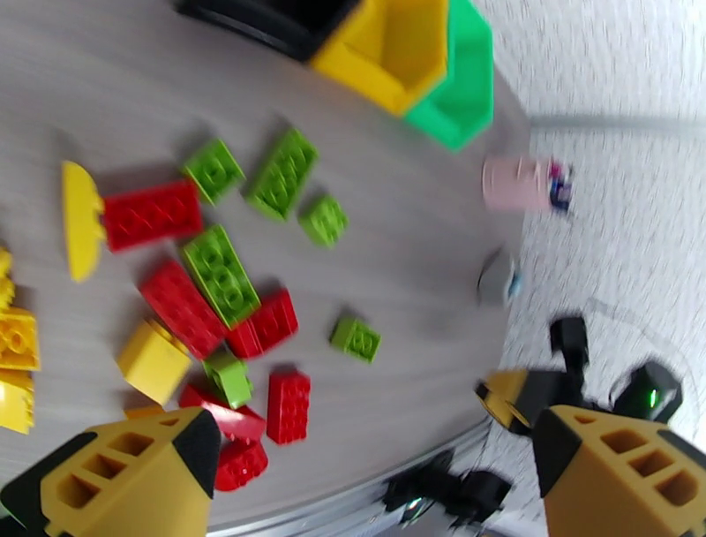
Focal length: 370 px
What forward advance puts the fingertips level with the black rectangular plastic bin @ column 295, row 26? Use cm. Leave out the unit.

21.8

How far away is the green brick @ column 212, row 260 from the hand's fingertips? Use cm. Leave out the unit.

18.3

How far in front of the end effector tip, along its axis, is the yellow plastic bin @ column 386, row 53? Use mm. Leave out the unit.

358

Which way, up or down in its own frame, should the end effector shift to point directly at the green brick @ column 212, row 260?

down

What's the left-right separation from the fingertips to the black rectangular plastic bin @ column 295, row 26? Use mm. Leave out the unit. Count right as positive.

-51

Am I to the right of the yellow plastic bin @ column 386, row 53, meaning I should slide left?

No.

